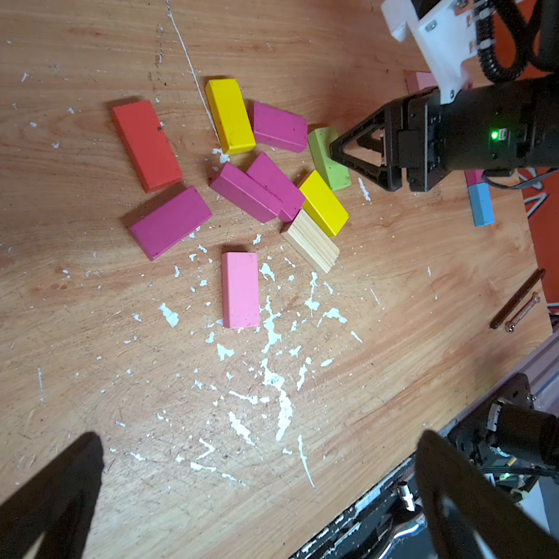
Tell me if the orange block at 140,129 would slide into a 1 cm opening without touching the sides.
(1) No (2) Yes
1
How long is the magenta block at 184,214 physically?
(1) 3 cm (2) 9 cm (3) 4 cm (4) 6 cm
4
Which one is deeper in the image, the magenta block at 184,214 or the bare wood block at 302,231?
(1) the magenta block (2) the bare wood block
2
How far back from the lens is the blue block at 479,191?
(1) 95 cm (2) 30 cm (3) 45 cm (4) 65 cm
3
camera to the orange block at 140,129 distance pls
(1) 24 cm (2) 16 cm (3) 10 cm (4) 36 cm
1
